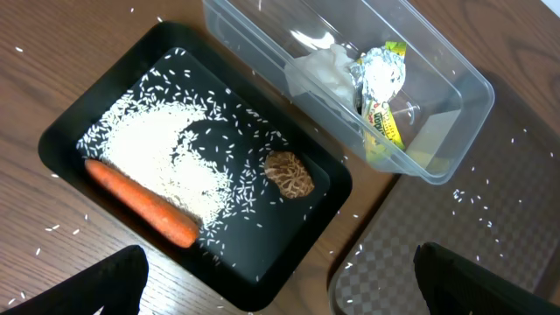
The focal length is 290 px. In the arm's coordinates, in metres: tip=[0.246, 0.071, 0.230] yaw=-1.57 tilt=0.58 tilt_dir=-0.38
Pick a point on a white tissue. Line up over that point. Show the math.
White tissue: pixel (325, 62)
Going straight down, the gripper lands at: (230, 202)
Error right in the image ≈ 0.107 m
Error up in the image ≈ 0.168 m
Image right, in the arm's axes = (cos(yaw), sin(yaw)) = (cos(-1.57), sin(-1.57)) = (0.001, -1.000)
Image up, in the arm's axes = (-sin(yaw), cos(yaw)) = (1.000, 0.001)
Move = error right × image right + error up × image up = 0.107 × (0.001, -1.000) + 0.168 × (1.000, 0.001) = (0.168, -0.107) m
Goal = tip + move = (0.246, 0.071) + (0.168, -0.107) = (0.414, -0.036) m
Length of the move = √(0.168² + (-0.107)²) = 0.199 m
Lined up to begin with (within 0.02 m)? 0.199 ≥ 0.02, so no
